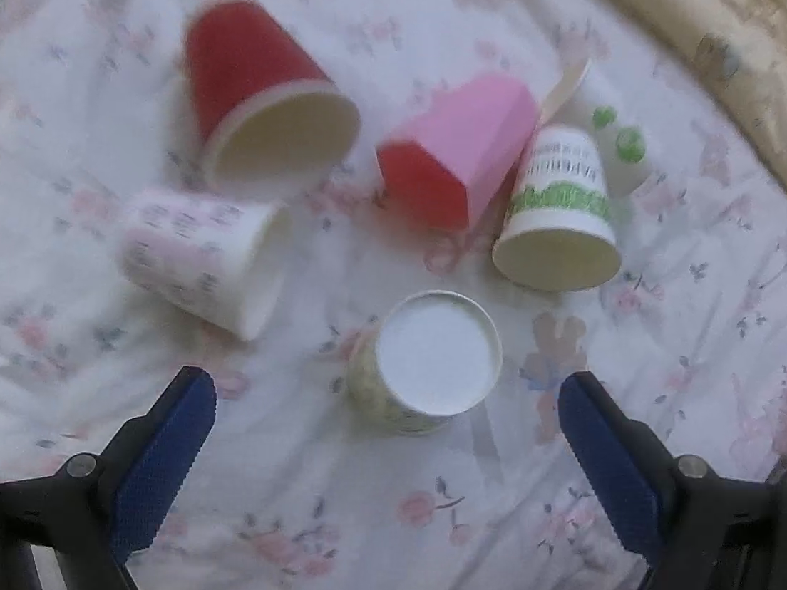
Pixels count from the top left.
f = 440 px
- Rotating the image by a half turn, which half holds the green-grass cup seen at (562, 216), left or right?
- left
- Using the usual image convention with the origin at the top-left corner, which has a smaller row index: the small leaf-patterned cup seen at (426, 365) or the floral white cup seen at (205, 259)?
- the floral white cup
- Someone directly in front of the camera, looking back at it, wants to face the red cup seen at (262, 109). Should they turn left or right?
- right
- Is a small rightward camera yaw a good way to centre the floral white cup seen at (205, 259)?
- no
- Should a centred tool travel away from or towards the left side of the frame to grab the red cup seen at (262, 109)?
- towards
- Suppose a toy car drives from the green-grass cup seen at (562, 216) straight to the photo's right side. Does it have to cross the middle of the photo?
- no
